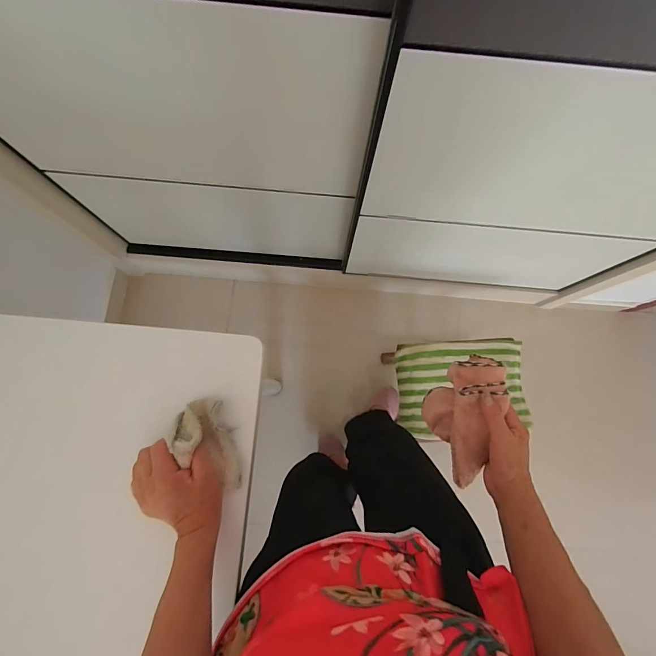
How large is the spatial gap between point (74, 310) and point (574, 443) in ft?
6.465

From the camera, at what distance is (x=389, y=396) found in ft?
3.805

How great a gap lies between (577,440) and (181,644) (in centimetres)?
171.5

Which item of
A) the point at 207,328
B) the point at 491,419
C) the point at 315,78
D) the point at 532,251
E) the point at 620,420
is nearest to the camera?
the point at 491,419

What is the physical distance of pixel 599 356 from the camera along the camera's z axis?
4.666 feet

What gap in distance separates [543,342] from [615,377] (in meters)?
0.280

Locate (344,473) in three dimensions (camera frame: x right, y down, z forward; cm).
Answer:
(4.2, 37.5, 92.3)

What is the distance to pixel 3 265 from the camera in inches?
33.43

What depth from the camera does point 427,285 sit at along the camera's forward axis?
1284 mm

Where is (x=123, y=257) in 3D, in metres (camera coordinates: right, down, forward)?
(-0.653, -0.226, 1.137)

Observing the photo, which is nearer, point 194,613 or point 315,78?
point 194,613

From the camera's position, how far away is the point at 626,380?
1359mm

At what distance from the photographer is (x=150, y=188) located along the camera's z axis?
101.5 cm

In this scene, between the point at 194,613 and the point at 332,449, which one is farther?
the point at 332,449

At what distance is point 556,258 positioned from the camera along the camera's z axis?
106.1 centimetres

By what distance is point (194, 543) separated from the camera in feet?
1.253

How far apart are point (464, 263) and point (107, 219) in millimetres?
1090

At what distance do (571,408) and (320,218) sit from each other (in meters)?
1.367

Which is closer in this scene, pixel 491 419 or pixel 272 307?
pixel 491 419

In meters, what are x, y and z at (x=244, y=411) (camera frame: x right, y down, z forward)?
(-0.107, 0.107, 0.456)

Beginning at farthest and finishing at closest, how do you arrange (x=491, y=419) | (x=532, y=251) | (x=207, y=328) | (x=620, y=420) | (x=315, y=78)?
(x=620, y=420) > (x=207, y=328) > (x=532, y=251) > (x=315, y=78) > (x=491, y=419)

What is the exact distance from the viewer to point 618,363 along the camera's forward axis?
136.9cm

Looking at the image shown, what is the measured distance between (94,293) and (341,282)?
0.797m
